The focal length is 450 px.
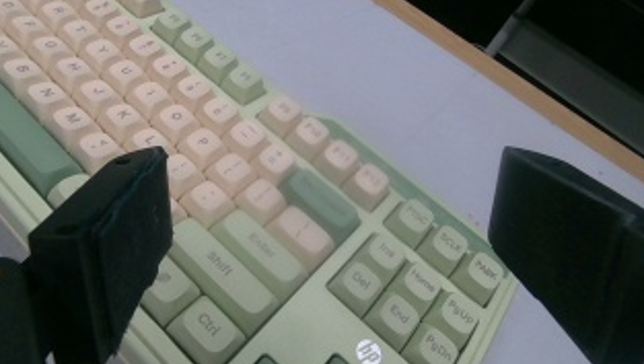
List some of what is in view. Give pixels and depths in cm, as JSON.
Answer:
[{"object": "HP logo", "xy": [365, 352], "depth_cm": 17.4}]

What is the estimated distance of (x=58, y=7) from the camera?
8.84 inches

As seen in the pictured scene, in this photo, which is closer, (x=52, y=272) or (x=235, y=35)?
(x=52, y=272)

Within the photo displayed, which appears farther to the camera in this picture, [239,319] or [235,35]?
[235,35]

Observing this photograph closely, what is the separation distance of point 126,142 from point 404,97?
0.729 ft

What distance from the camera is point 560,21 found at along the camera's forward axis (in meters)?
1.48

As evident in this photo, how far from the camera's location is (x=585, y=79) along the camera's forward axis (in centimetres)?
152.7

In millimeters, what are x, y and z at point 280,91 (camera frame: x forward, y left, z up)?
(246, 23, 50)

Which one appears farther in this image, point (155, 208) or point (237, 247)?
point (237, 247)

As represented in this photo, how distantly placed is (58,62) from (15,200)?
2.93 inches

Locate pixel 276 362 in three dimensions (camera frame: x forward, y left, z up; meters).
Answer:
(0.161, 0.016, -0.064)

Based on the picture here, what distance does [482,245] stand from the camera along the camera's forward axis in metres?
0.23

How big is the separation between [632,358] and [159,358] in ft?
0.43

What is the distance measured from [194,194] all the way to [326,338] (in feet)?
0.25

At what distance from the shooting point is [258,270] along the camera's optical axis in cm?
17.5

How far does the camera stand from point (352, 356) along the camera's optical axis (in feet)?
0.56

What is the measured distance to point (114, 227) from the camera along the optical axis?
70 mm

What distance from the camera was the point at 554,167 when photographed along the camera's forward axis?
89 millimetres
